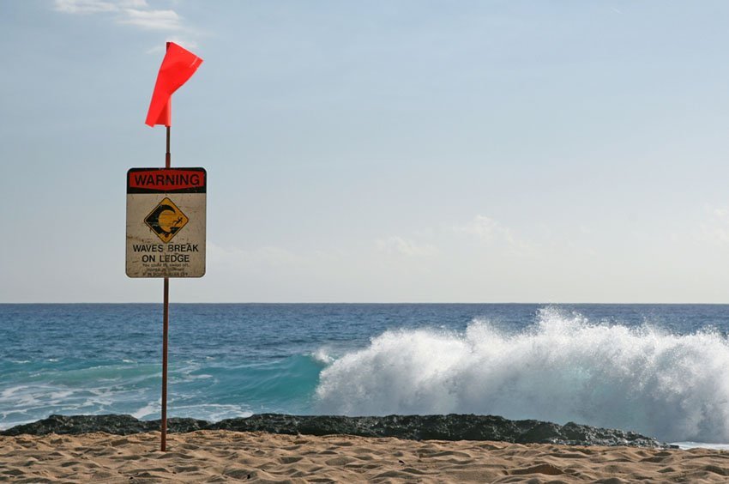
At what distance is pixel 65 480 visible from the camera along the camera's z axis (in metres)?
6.21

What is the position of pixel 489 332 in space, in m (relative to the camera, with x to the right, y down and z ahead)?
(3.72, 2.70, 20.50)

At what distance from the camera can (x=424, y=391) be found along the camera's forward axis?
15.6 meters

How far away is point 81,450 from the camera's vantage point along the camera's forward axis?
7906mm

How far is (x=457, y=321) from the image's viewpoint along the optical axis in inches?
2574

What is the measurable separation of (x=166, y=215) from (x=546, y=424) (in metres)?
6.10

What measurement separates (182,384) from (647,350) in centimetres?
1211

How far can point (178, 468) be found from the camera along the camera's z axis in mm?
6762

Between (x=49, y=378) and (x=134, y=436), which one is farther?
(x=49, y=378)

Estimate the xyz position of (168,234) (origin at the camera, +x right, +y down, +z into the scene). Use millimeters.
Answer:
(-2128, -79, 7469)

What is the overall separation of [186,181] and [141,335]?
38.2 metres

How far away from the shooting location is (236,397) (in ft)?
58.4

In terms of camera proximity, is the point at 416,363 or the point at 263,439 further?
the point at 416,363

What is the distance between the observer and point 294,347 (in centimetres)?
3494

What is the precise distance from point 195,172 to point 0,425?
8.66m

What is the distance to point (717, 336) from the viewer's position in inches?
604

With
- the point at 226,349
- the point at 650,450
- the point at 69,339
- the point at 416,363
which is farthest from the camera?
the point at 69,339

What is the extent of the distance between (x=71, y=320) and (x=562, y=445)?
67758mm

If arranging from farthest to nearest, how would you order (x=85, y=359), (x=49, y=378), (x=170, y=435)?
(x=85, y=359) > (x=49, y=378) > (x=170, y=435)

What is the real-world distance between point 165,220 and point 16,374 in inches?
681

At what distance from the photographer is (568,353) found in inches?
603

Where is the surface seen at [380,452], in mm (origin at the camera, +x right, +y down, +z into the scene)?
(175, 2328, 7605)

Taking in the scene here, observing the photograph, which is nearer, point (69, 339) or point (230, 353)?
point (230, 353)
